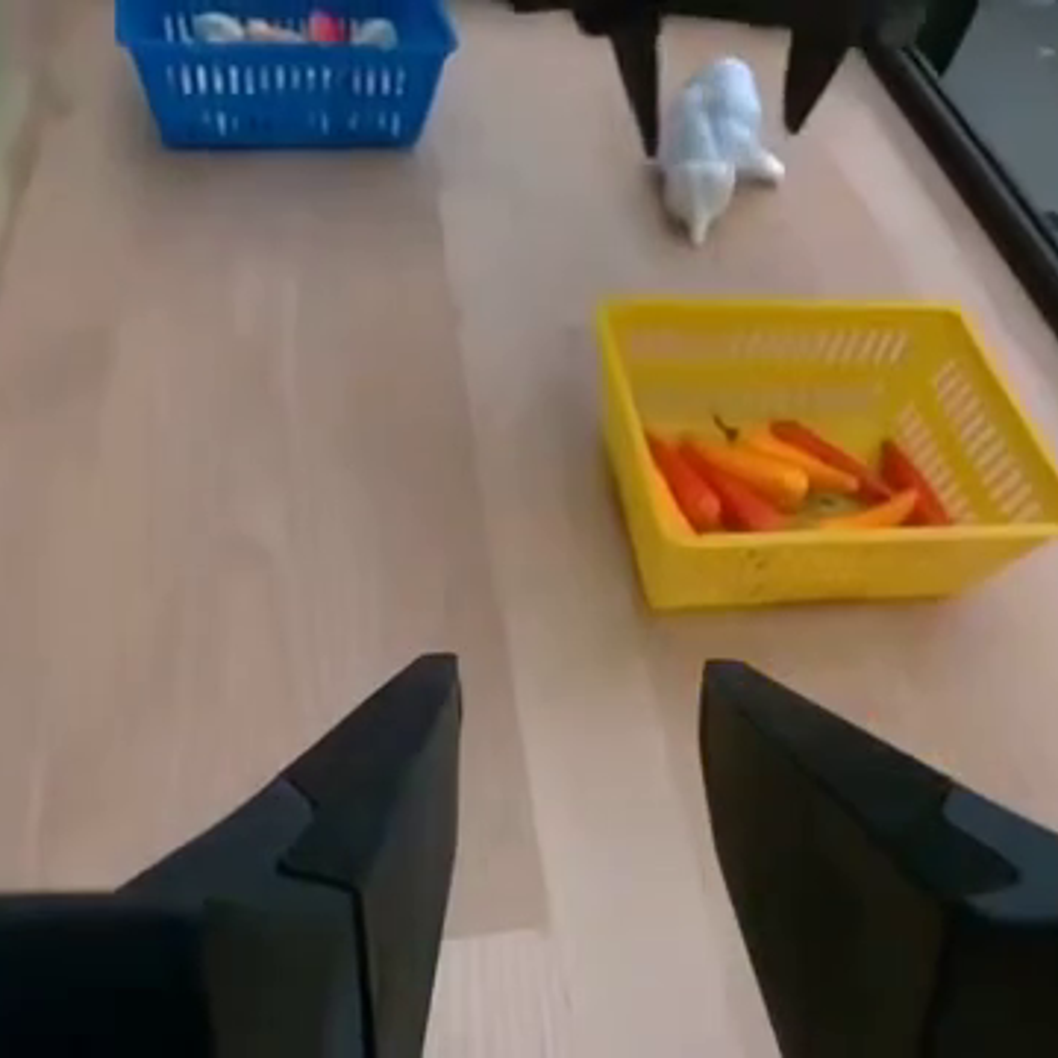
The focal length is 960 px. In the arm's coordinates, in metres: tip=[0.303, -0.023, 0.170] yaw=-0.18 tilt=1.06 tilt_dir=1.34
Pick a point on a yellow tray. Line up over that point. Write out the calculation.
Yellow tray: at (880, 371)
Where the gripper would land: (464, 1043)
Gap right in the picture ≈ 0.160 m
Gap up in the picture ≈ 0.243 m
Picture right, in the arm's axes = (cos(yaw), sin(yaw)) = (cos(-0.18), sin(-0.18)) = (0.984, -0.179)
Picture up, in the arm's axes = (-sin(yaw), cos(yaw)) = (0.179, 0.984)
Move = gap right × picture right + gap up × picture up = 0.160 × (0.984, -0.179) + 0.243 × (0.179, 0.984) = (0.201, 0.210) m
New position = tip + move = (0.303, -0.023) + (0.201, 0.210) = (0.504, 0.187) m
Distance to move = √(0.201² + 0.210²) = 0.291 m
Lined up already (within 0.02 m)? 0.291 ≥ 0.02, so no
